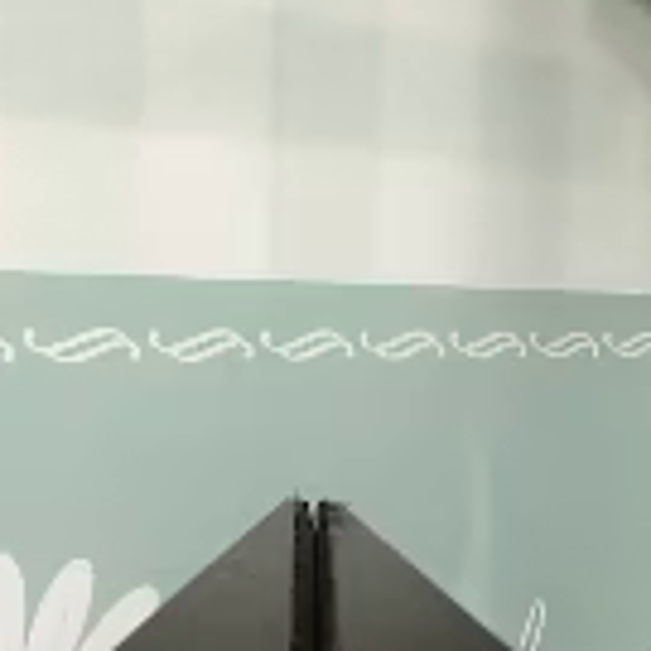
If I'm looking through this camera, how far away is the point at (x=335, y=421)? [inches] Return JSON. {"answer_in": 13.6}
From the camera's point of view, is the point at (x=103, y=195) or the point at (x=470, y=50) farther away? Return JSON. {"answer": "point at (x=470, y=50)"}
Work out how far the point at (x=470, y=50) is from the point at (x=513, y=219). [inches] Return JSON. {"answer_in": 2.2}
